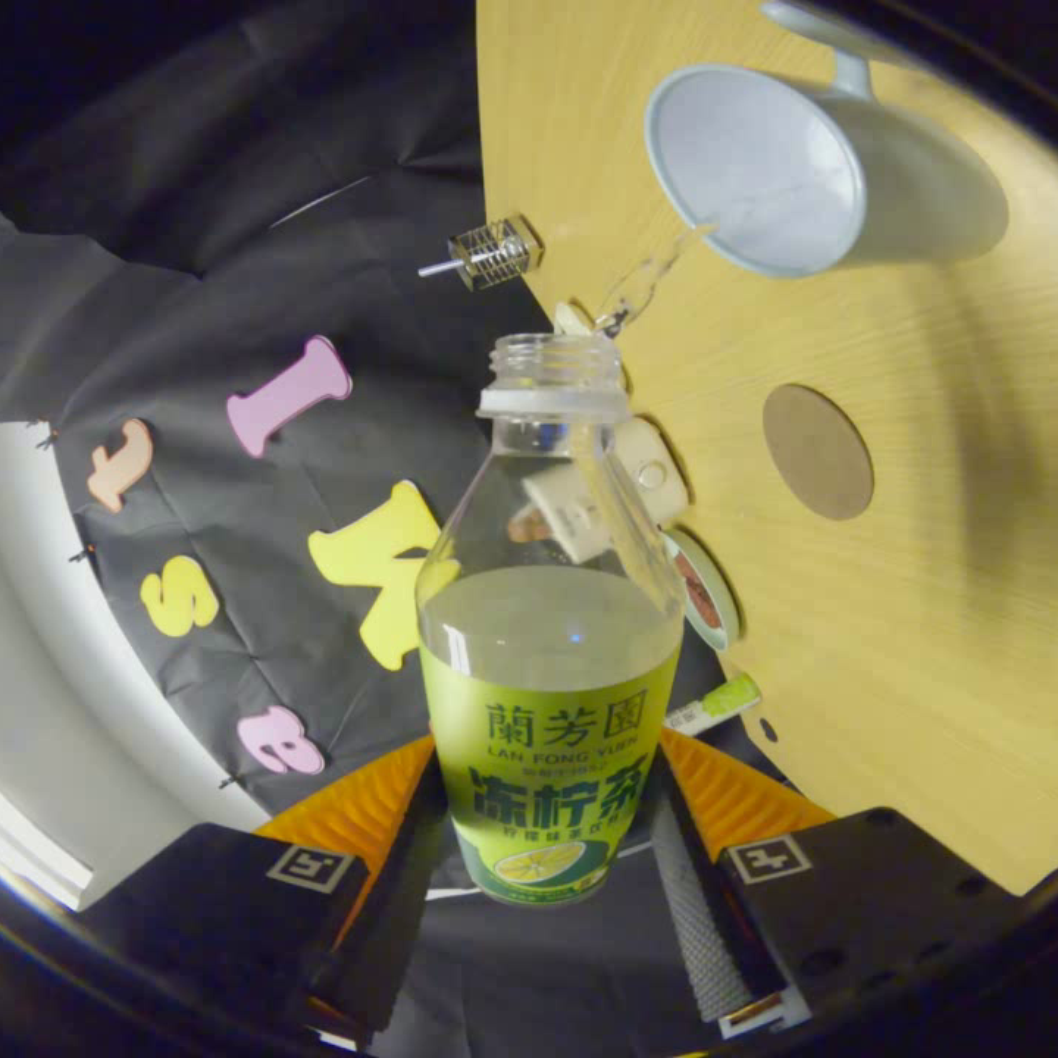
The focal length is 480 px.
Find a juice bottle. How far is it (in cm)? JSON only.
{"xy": [548, 600], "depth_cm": 8.4}
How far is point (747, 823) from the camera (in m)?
0.08
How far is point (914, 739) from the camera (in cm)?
28.3
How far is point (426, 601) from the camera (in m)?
0.09
